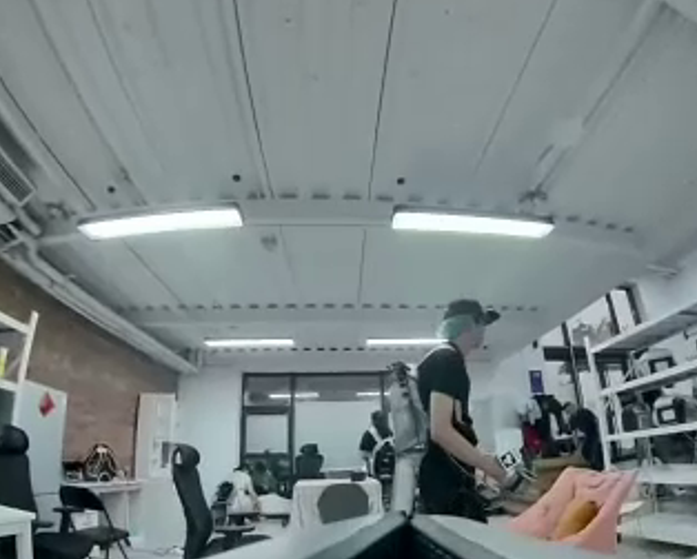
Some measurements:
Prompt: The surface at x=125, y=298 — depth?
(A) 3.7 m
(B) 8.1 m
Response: A

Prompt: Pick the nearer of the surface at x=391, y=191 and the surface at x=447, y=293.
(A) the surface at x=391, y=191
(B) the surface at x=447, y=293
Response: A

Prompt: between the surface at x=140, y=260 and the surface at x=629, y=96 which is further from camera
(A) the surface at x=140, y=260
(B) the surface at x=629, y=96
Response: A

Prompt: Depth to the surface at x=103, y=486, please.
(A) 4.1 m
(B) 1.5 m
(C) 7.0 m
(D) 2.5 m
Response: D

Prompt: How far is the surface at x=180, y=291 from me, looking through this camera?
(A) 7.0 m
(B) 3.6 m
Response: B

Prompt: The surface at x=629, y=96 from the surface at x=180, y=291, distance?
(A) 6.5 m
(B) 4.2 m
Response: B

